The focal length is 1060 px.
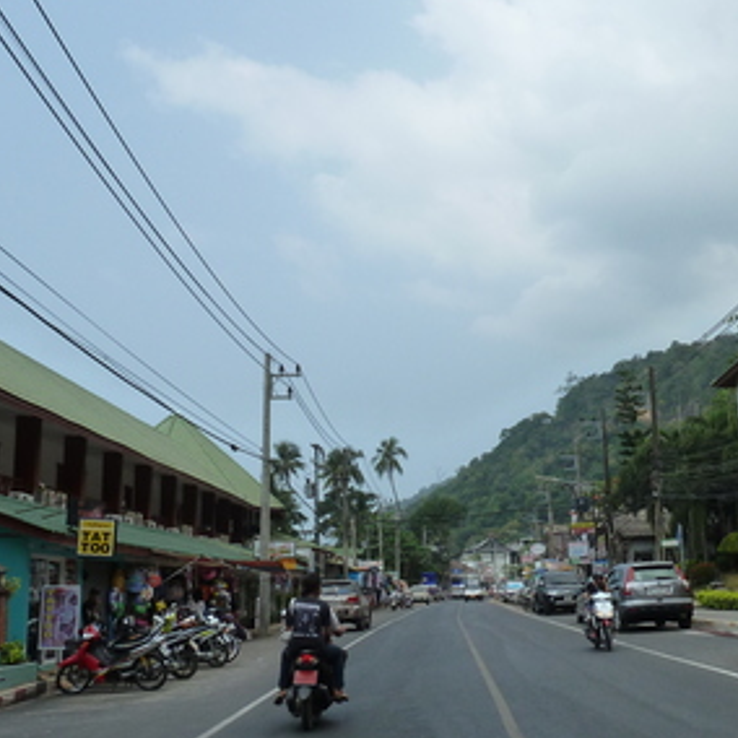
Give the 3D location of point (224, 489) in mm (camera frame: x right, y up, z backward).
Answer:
(-6913, -5904, -52766)

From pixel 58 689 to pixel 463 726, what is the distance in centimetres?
1074

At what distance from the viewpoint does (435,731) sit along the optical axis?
1056 centimetres

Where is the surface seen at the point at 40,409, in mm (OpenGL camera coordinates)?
(-8819, -1108, -29959)

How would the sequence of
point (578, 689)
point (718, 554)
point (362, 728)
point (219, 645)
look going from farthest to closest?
point (718, 554)
point (219, 645)
point (578, 689)
point (362, 728)

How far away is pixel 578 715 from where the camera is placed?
36.1 ft

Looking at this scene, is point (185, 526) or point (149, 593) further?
point (185, 526)

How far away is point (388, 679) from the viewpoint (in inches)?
666

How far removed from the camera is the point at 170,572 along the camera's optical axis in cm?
3447

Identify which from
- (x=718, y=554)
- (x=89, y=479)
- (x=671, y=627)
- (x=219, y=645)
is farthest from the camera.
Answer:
(x=718, y=554)

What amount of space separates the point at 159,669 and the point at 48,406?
576 inches

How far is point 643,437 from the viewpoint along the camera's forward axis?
64406mm

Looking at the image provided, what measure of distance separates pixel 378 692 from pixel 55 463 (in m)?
25.5

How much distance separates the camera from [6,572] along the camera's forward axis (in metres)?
20.9

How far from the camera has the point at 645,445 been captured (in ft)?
207

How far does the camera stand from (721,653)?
18.4 metres

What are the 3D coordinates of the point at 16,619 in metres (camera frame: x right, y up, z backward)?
(-6.77, -4.88, -21.41)

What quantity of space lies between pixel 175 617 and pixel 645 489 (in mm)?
42892

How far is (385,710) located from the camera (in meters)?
12.7

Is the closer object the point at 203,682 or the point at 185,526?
the point at 203,682

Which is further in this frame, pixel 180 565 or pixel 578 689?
pixel 180 565

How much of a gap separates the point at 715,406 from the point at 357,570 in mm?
32361

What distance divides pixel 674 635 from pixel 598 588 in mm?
5206
